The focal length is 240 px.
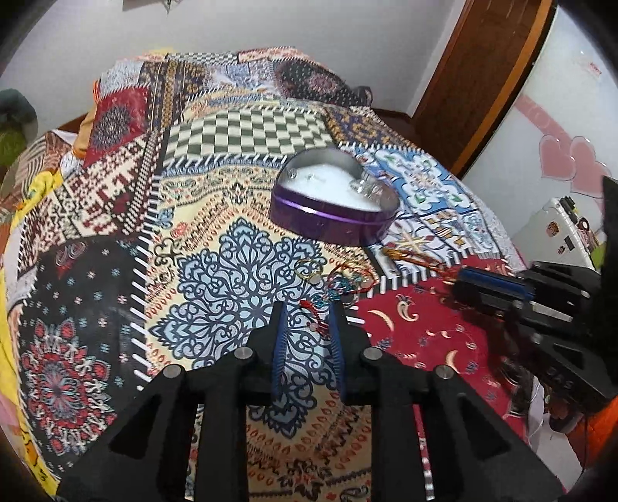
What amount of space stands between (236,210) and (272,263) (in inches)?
2.19

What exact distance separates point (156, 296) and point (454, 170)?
4.537ft

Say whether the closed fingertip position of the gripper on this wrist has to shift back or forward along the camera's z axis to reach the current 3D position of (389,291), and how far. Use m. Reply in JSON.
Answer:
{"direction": "forward", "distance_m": 0.024}

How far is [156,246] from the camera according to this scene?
153 mm

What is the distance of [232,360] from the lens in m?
0.072

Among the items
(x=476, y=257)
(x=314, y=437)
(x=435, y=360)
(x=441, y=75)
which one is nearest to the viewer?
(x=314, y=437)

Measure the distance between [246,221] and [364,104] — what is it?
0.616m

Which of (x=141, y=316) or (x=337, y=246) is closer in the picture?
(x=141, y=316)

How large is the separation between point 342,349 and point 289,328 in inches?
2.14

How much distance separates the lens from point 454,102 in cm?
136.5

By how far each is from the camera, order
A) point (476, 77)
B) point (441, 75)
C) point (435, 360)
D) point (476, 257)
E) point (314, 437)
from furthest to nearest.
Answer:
point (441, 75) → point (476, 77) → point (476, 257) → point (435, 360) → point (314, 437)

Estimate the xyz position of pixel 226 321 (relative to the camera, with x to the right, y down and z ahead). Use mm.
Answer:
(-48, 42, 128)

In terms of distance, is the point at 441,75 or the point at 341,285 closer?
the point at 341,285

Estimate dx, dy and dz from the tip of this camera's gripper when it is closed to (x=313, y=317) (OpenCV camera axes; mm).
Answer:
(3, 7, 9)

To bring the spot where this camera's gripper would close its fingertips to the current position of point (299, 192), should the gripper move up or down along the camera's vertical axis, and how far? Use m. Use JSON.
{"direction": "up", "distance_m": 0.073}

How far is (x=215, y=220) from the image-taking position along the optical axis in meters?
0.168

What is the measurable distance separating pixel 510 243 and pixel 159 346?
44.5 cm

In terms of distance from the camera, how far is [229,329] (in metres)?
0.125

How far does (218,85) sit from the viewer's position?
418mm

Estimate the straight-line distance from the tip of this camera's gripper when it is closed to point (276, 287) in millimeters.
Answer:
27

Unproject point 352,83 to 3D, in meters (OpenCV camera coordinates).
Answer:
(0.327, -1.261, 1.468)

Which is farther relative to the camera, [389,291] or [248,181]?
[248,181]

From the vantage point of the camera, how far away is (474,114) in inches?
49.06

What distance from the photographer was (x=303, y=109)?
0.301 meters

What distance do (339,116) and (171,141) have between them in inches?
9.97

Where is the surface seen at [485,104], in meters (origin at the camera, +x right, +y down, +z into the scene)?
(1.275, -1.049, 1.122)

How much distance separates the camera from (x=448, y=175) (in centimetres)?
30.4
